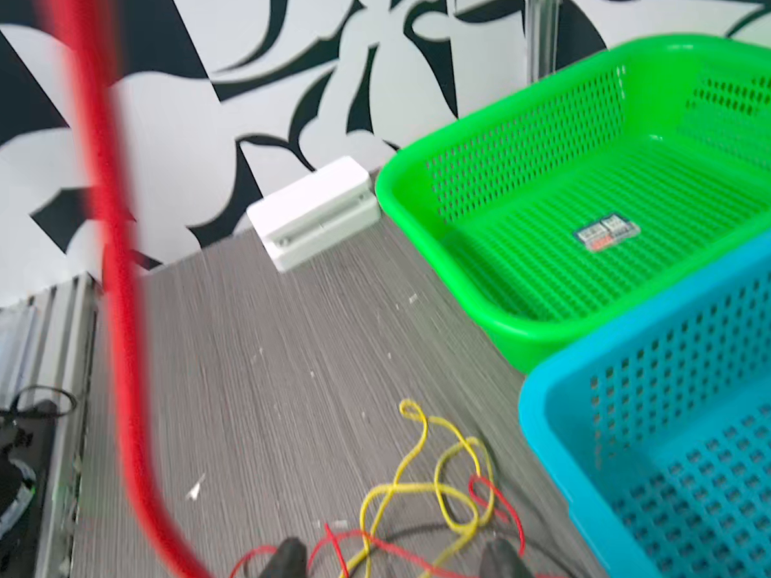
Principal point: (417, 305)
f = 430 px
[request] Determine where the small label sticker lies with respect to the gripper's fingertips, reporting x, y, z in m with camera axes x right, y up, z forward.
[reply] (0.206, 0.123, 0.323)
